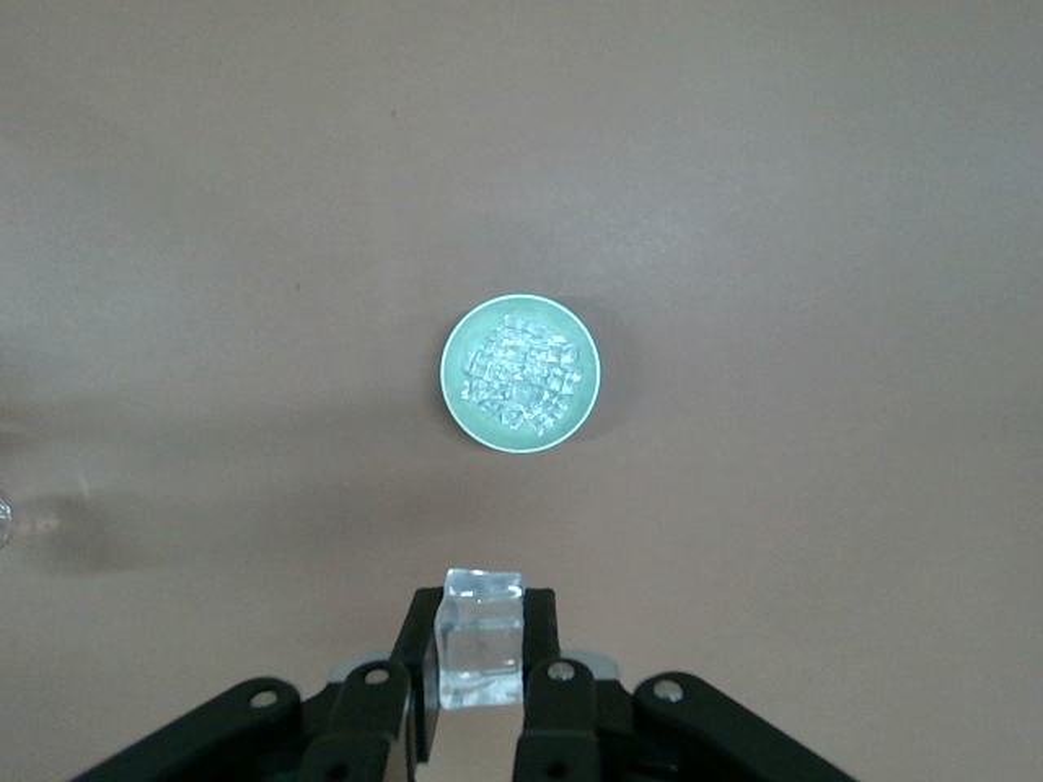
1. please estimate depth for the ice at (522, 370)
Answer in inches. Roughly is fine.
22 inches.
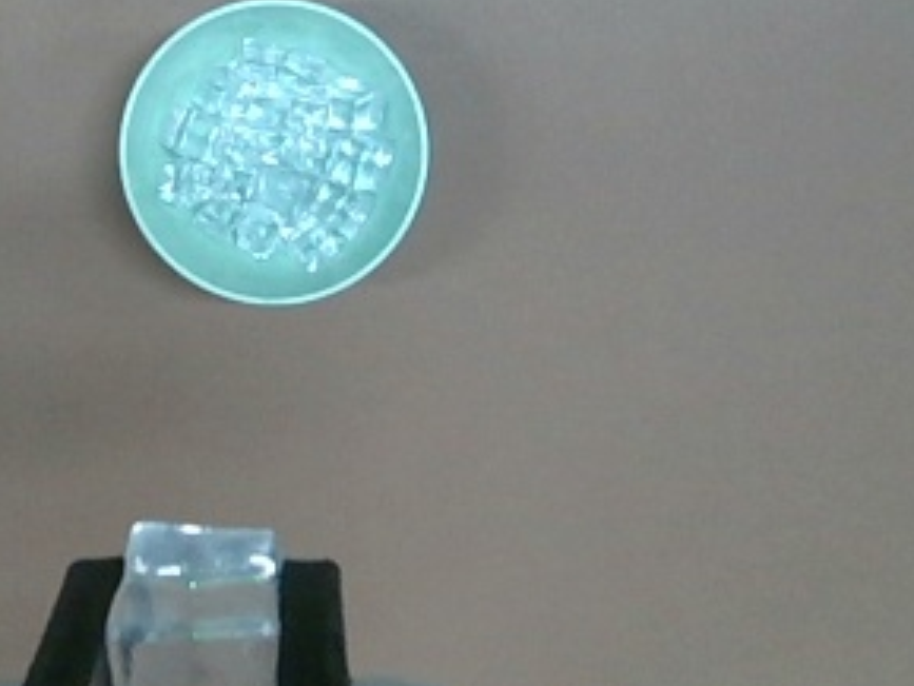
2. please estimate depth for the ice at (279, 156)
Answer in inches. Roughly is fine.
22 inches.
